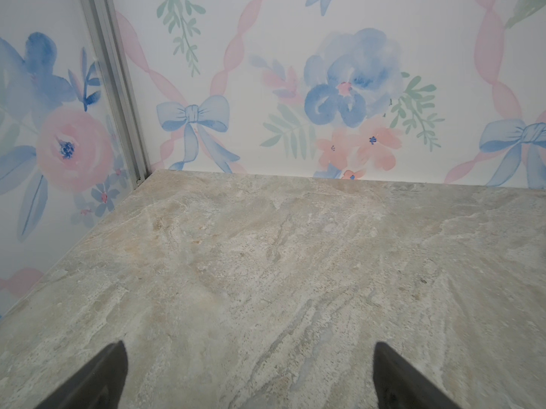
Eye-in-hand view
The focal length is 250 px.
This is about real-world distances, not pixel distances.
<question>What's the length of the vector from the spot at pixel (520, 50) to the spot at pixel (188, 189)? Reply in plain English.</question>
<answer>roughly 20.8 in</answer>
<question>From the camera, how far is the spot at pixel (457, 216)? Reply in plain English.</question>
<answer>About 15.2 in from the camera.</answer>
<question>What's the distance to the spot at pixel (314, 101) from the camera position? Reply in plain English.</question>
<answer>Somewhere near 17.6 in.</answer>
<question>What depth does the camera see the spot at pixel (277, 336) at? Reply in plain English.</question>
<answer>About 8.6 in from the camera.</answer>
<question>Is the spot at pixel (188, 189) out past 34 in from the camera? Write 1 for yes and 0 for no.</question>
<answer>0</answer>
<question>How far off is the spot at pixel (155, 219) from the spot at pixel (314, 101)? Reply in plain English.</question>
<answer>Best guess: 12.5 in.</answer>
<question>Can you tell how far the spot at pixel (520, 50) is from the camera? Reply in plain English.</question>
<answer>The depth is 15.9 in.</answer>
